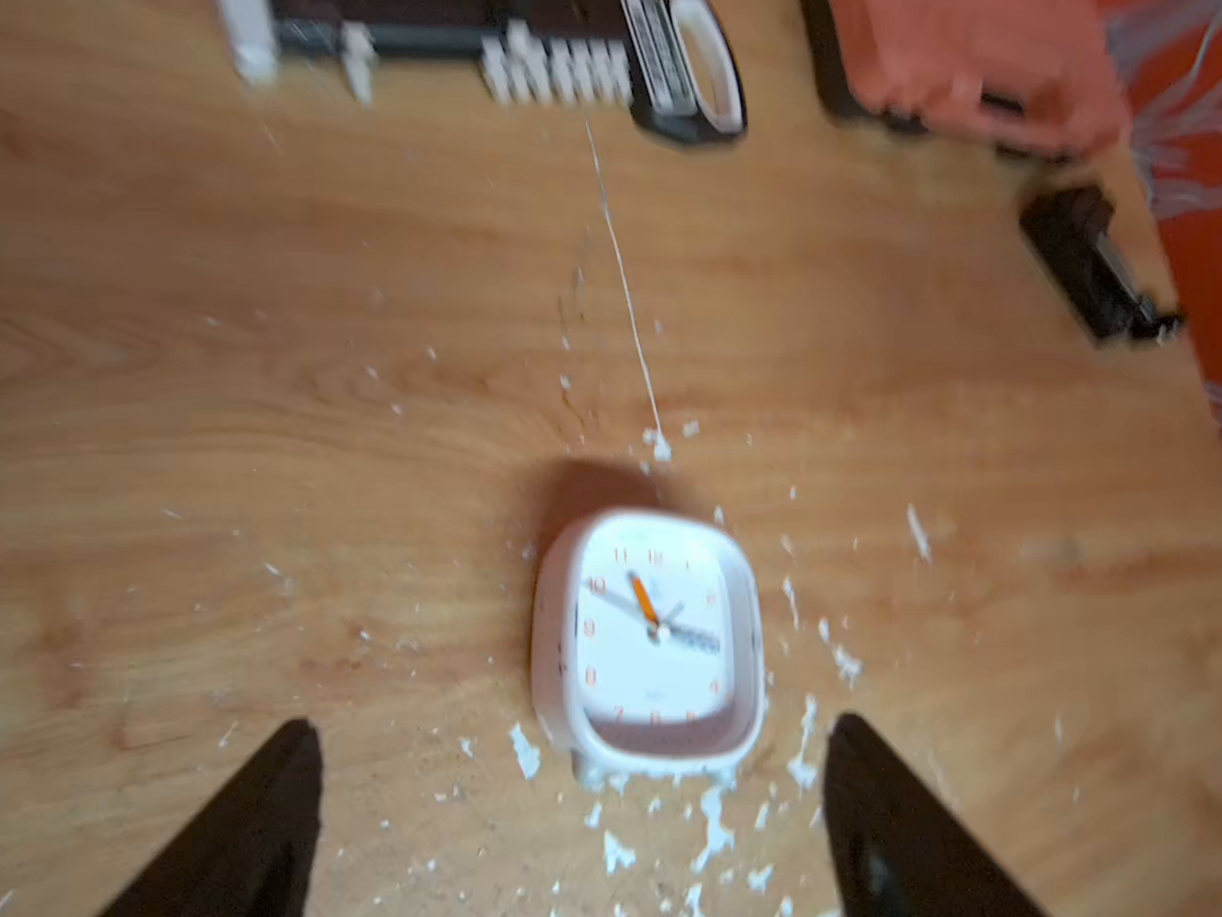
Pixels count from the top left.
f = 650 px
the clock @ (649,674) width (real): 9.4cm
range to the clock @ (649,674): 25.4cm
